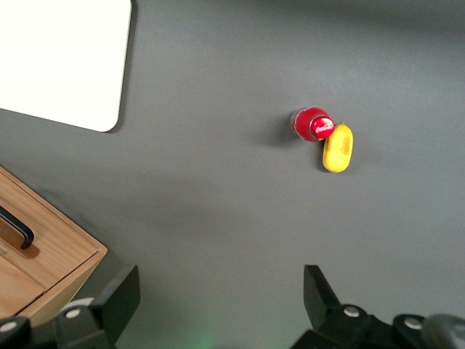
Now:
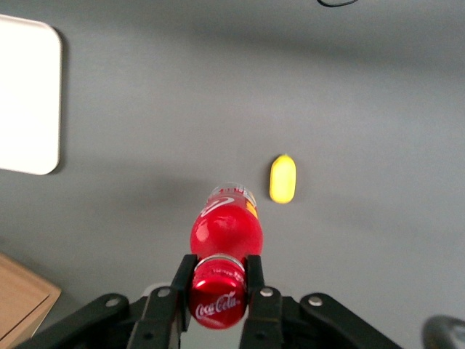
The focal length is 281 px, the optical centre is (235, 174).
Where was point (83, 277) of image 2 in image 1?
[129, 237]
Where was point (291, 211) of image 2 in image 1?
[342, 183]
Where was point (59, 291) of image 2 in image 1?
[105, 249]
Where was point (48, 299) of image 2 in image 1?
[97, 255]
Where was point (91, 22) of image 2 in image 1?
out of view
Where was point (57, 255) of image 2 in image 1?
[106, 213]
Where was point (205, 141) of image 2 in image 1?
[261, 107]
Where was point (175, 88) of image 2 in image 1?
[236, 52]
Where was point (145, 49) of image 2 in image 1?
[211, 13]
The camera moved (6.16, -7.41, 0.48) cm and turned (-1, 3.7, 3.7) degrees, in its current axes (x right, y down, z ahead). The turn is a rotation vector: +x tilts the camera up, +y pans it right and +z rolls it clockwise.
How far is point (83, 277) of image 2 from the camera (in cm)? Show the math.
In image 1: (129, 237)
Lens distortion: small
Without the rotation = (129, 237) rotated by (1, -3.7, -3.7) degrees = (112, 241)
Parallax in y = 241 - 277 = -36 px
Pixels from centre = 241 - 174 = 67 px
Depth = (focal length * move down - pixels from centre * move ahead) / parallax = (281 * (-7.41) - 67 * 0.48) / (-36) = (-2082.21 - 32.16) / (-36) = -2114.37 / (-36) = 58.7 cm
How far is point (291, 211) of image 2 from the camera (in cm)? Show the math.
In image 1: (342, 183)
Lens distortion: small
Without the rotation = (342, 183) rotated by (1, -3.7, -3.7) degrees = (322, 172)
Parallax in y = 172 - 211 = -39 px
Pixels from centre = 172 - 174 = -2 px
Depth = (focal length * move down - pixels from centre * move ahead) / parallax = (281 * (-7.41) - (-2) * 0.48) / (-39) = (-2082.21 - (-0.96)) / (-39) = -2081.25 / (-39) = 53.4 cm
